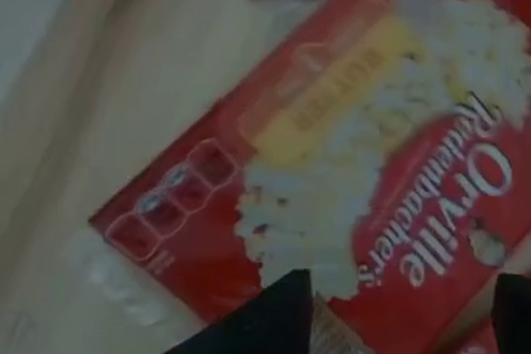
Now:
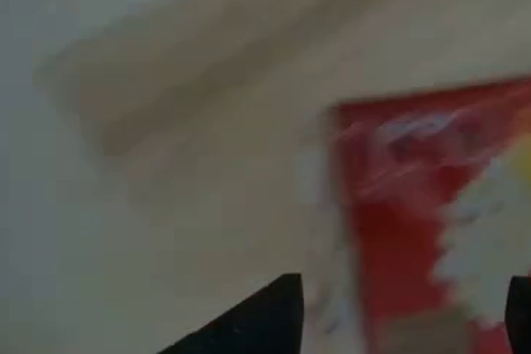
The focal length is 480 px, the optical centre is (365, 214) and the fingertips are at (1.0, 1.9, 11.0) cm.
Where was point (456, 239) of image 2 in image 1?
[262, 248]
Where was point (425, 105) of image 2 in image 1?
[159, 170]
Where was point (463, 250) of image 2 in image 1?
[277, 250]
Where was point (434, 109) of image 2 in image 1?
[169, 168]
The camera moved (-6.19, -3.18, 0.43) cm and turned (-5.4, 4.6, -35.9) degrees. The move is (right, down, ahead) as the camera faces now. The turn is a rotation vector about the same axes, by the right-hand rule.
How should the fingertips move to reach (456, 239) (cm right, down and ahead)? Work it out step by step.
In image 1: (262, 248)
Lens distortion: small
Corrected for the turn = (262, 248) rotated by (5.4, -4.6, 35.9) degrees = (236, 125)
Disparity in x = 236 - 456 = -220 px
Pixels from centre = 236 - 365 = -129 px
Depth = (focal length * move right - pixels from centre * move ahead) / disparity = (480 * (-6.19) - (-129) * 0.43) / (-220) = (-2971.2 - (-55.47)) / (-220) = -2915.73 / (-220) = 13.3 cm
Right of the camera = (x - centre x) * depth / focal length = (456 - 365) * 13.3 / 480 = 2.5 cm
Down from the camera = (y - centre y) * depth / focal length = (239 - 214) * 13.3 / 480 = 0.7 cm
Offset = (right, down, depth) - fingertips = (2.5, 0.7, 13.3) - (1.0, 1.9, 11.0) = (1.5, -1.2, 2.3) cm
Between the fingers? no
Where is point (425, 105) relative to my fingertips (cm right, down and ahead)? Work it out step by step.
In image 1: (159, 170)
Lens distortion: small
Corrected for the turn = (159, 170) rotated by (5.4, -4.6, 35.9) degrees = (192, -8)
Disparity in x = 192 - 425 = -233 px
Pixels from centre = 192 - 365 = -173 px
Depth = (focal length * move right - pixels from centre * move ahead) / disparity = (480 * (-6.19) - (-173) * 0.43) / (-233) = (-2971.2 - (-74.39)) / (-233) = -2896.81 / (-233) = 12.4 cm
Right of the camera = (x - centre x) * depth / focal length = (425 - 365) * 12.4 / 480 = 1.6 cm
Down from the camera = (y - centre y) * depth / focal length = (105 - 214) * 12.4 / 480 = -2.8 cm
Offset = (right, down, depth) - fingertips = (1.6, -2.8, 12.4) - (1.0, 1.9, 11.0) = (0.6, -4.7, 1.4) cm
Between the fingers? no
